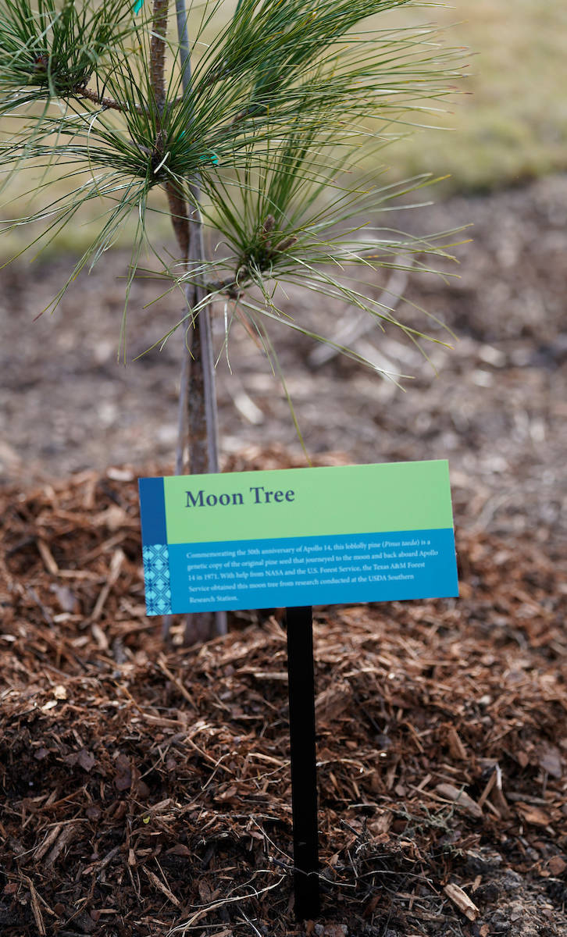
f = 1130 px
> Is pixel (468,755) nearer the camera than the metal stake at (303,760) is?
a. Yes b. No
b
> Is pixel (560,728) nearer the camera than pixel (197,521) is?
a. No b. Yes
a
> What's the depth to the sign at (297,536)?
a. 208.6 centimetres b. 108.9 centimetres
b
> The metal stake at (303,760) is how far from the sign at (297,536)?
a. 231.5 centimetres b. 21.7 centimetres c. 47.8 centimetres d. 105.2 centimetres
b
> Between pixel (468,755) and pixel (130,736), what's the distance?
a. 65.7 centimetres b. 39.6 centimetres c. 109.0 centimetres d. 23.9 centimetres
b
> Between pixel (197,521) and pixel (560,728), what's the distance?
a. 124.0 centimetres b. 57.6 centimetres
b
